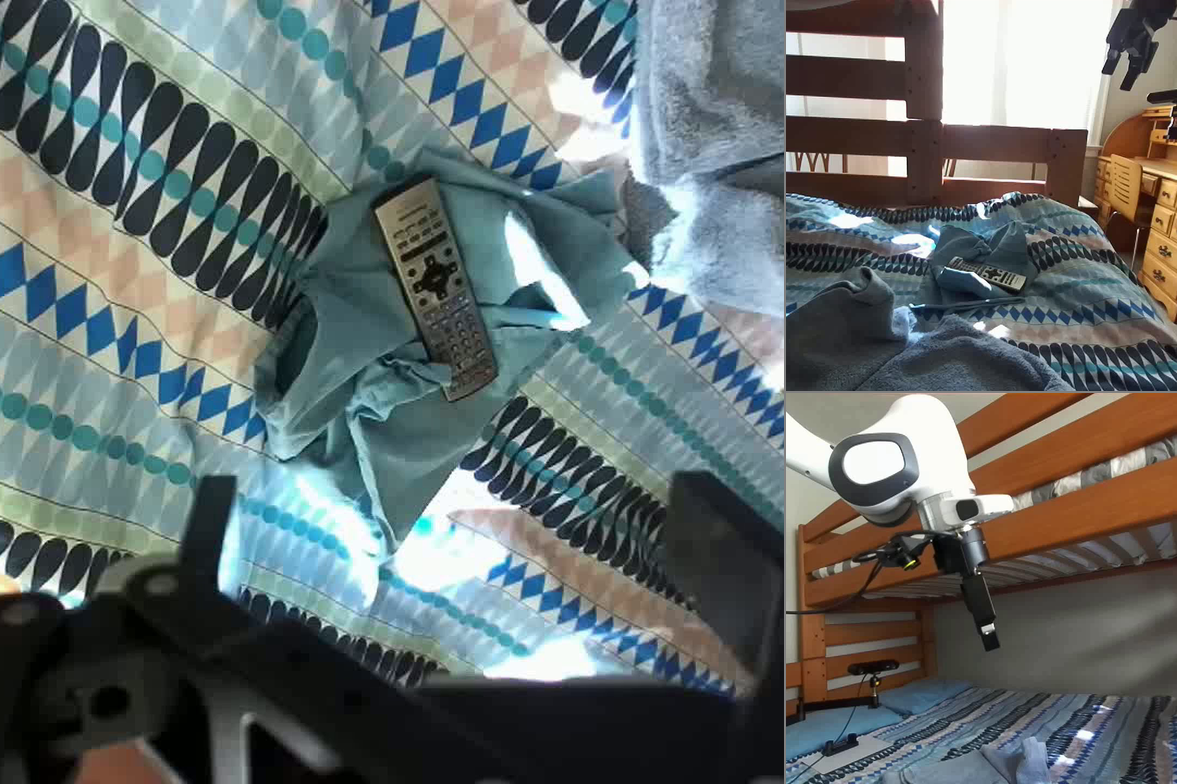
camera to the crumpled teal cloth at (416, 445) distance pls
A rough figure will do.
68 centimetres

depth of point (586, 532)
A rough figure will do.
86 centimetres

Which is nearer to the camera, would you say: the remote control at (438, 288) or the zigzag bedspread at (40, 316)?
The zigzag bedspread

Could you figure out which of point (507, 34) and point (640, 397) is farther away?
Point (640, 397)

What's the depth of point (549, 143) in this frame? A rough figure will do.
63 centimetres

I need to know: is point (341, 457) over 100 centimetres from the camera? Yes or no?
No

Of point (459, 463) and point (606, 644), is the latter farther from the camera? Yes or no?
Yes

